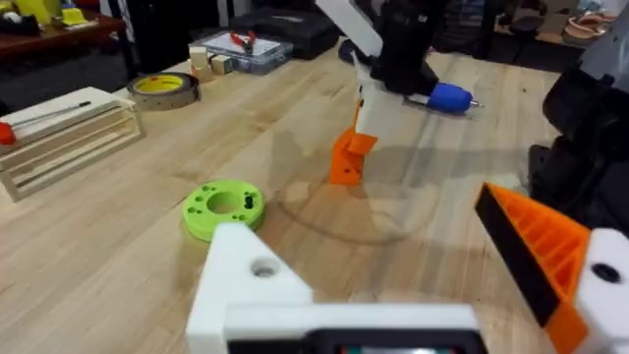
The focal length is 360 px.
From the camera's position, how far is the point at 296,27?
2.692ft

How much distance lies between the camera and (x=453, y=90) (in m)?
0.605

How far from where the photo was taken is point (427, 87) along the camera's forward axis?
0.327m

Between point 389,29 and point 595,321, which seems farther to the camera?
point 389,29

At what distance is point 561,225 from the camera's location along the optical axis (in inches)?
5.17

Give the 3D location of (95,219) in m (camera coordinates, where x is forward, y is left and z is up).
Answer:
(0.396, 0.239, -0.043)

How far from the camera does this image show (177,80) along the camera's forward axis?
2.124 ft

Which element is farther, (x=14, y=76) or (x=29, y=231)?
(x=14, y=76)

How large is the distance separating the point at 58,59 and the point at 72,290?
11.723 ft

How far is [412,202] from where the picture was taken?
0.440 metres

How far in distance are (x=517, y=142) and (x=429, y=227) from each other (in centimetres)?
27.0

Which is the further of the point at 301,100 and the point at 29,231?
the point at 301,100

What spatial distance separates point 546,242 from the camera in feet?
0.428

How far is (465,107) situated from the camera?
1.984ft

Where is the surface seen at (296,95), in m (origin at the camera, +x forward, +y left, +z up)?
(0.667, 0.029, 0.158)

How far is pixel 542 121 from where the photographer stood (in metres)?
0.621

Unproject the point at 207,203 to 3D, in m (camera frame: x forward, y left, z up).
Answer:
(0.400, 0.116, -0.025)

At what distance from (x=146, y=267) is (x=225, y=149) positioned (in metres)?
0.216

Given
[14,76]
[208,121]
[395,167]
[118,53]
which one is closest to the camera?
[395,167]

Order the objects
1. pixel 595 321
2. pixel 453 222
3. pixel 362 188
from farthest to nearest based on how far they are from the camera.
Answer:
pixel 362 188
pixel 453 222
pixel 595 321

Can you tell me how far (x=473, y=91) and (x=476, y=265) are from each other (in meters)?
0.460

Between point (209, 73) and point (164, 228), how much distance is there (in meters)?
0.406

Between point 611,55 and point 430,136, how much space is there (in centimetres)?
26.1
